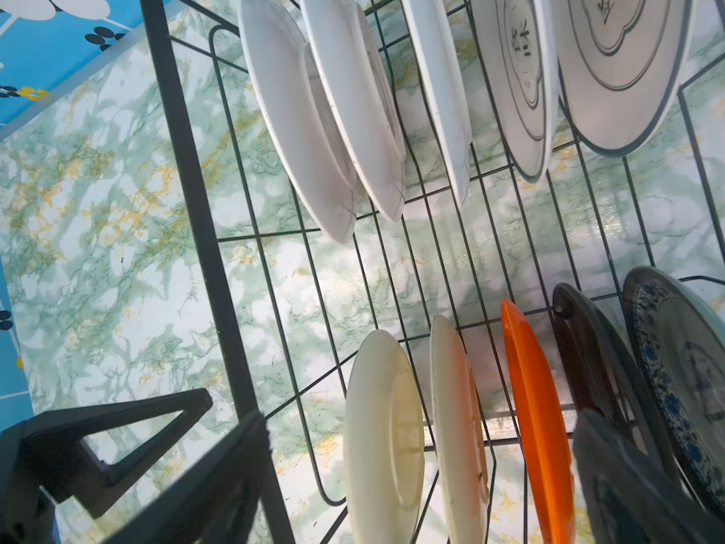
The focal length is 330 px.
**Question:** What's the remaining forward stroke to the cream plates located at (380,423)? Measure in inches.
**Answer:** 2.7

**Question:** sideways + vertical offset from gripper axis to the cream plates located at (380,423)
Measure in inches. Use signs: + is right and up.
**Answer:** [-0.8, -3.5]

